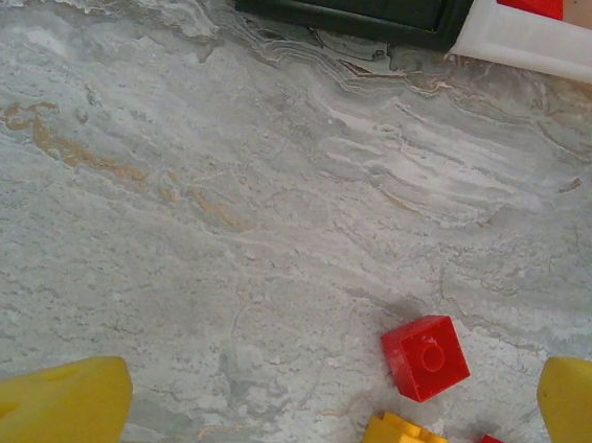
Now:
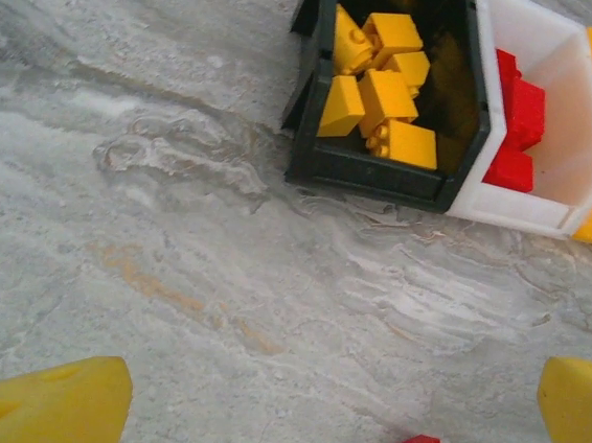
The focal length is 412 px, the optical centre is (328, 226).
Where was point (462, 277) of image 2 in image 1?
[474, 136]
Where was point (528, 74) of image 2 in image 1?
out of view
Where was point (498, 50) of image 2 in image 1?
out of view
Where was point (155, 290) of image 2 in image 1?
[82, 159]
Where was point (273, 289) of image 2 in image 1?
[236, 154]
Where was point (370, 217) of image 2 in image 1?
[356, 65]
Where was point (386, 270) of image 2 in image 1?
[379, 128]
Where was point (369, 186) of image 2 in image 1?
[348, 11]
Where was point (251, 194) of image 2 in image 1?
[198, 38]
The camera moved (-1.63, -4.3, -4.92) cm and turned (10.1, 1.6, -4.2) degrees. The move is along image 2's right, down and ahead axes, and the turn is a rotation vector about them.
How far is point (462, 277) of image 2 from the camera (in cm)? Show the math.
Match in image 1: (474, 136)
Lens distortion: small
Corrected for the turn = (474, 136) rotated by (-10.1, -1.6, 4.2) degrees = (462, 221)
Parallax in y = 221 − 277 = -56 px
Pixels from centre = 221 − 226 = -5 px
Depth = (focal length × move down − pixels from centre × move ahead) / parallax = (412 × (-4.3) − (-5) × (-4.92)) / (-56) = (-1771.6 − 24.6) / (-56) = -1796.2 / (-56) = 32.1 cm
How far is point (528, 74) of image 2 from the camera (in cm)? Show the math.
Match in image 1: out of view, so can't triangulate
Depth ≈ 38.8 cm
